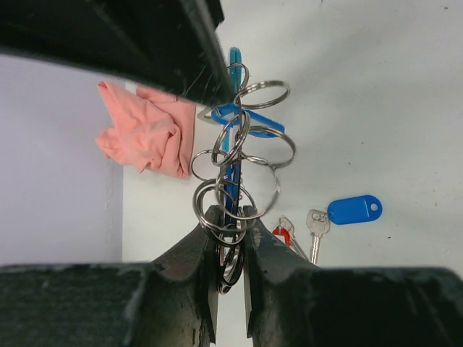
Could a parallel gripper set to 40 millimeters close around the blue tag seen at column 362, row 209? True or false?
True.

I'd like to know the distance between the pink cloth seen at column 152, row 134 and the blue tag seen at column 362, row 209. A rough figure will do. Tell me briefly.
300 millimeters or so.

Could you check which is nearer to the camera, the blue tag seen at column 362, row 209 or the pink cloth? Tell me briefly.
The blue tag is nearer the lens.

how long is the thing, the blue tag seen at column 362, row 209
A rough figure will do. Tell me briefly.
Around 47 millimeters, longest side.

